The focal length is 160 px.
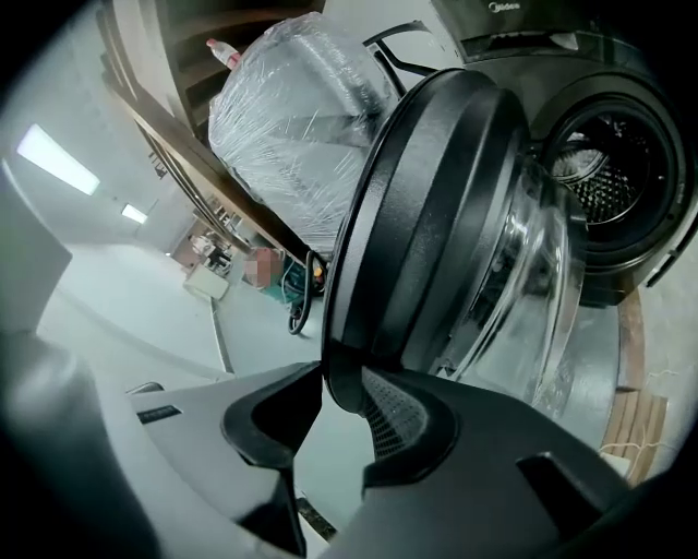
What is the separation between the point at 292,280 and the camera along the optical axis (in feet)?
3.308

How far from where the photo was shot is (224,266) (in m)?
3.418

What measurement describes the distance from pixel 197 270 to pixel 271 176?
9.763ft

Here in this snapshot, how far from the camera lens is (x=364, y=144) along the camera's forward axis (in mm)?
377

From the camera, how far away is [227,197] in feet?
2.830

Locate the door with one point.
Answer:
(431, 207)

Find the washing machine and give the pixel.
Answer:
(627, 235)

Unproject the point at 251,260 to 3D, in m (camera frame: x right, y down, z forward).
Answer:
(-0.599, -0.127, 0.971)

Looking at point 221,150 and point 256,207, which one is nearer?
point 221,150

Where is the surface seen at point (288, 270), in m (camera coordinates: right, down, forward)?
(-0.353, -0.062, 1.001)

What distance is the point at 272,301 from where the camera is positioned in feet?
4.820

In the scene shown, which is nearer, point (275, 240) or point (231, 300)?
point (275, 240)

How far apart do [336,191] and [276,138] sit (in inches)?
10.19

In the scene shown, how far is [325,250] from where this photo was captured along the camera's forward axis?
35.19 inches

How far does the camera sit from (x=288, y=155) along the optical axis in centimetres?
43.5

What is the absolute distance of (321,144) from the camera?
387mm

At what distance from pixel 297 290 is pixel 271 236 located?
0.529m

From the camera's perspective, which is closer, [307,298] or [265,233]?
[307,298]

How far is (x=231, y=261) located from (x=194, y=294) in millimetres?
1238
